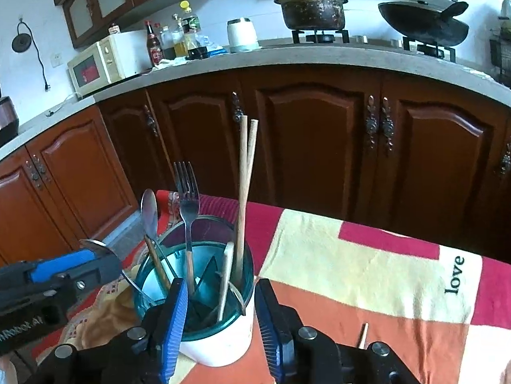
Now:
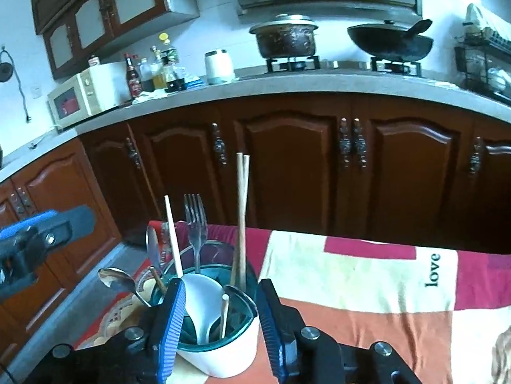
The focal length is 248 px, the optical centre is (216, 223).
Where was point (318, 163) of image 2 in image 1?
[343, 141]
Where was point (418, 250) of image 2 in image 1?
[441, 249]
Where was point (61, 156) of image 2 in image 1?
[78, 123]
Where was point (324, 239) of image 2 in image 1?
[339, 224]
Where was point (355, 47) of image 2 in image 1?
[386, 25]
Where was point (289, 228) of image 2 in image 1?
[305, 206]
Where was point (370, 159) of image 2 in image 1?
[397, 142]
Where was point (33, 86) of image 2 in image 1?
[53, 55]
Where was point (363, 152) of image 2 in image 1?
[390, 134]
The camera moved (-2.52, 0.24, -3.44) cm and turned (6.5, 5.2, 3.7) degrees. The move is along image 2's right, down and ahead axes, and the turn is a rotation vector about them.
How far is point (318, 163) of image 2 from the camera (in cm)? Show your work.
Match in image 1: (343, 141)
Lens distortion: too large to triangulate
Depth ~ 68.1 cm
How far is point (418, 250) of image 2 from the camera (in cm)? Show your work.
Match in image 1: (441, 249)
Lens distortion: too large to triangulate
Depth ~ 29.5 cm
